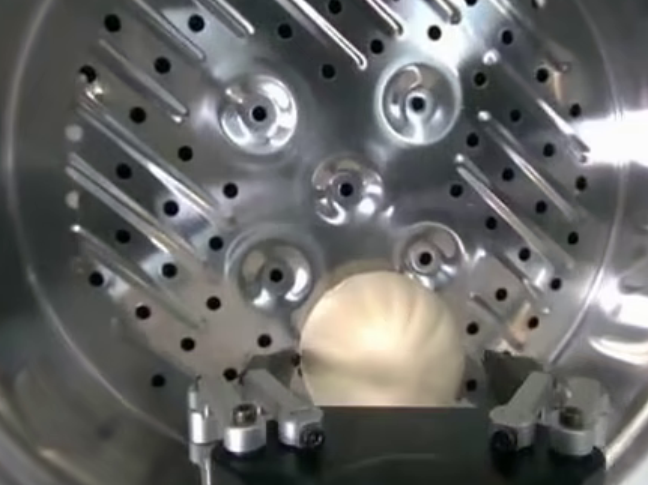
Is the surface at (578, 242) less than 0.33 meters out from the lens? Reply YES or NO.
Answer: YES
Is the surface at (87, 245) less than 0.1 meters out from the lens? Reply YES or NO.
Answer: NO
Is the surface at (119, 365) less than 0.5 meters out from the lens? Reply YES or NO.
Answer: YES
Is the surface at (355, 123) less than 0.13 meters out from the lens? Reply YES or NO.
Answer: NO
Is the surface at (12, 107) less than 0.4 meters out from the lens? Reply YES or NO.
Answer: YES
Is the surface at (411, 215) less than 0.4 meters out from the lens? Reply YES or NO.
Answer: YES
